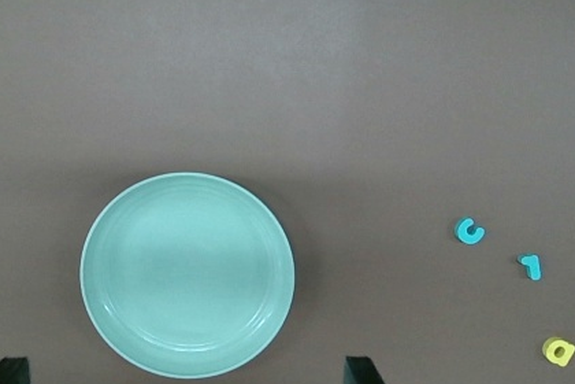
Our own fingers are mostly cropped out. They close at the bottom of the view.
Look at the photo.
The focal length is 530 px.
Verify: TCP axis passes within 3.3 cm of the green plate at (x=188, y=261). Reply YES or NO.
NO
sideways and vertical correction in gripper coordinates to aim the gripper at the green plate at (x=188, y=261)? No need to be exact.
2 cm to the left, then 6 cm down.
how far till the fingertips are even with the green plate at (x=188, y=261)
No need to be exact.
Approx. 34 cm.
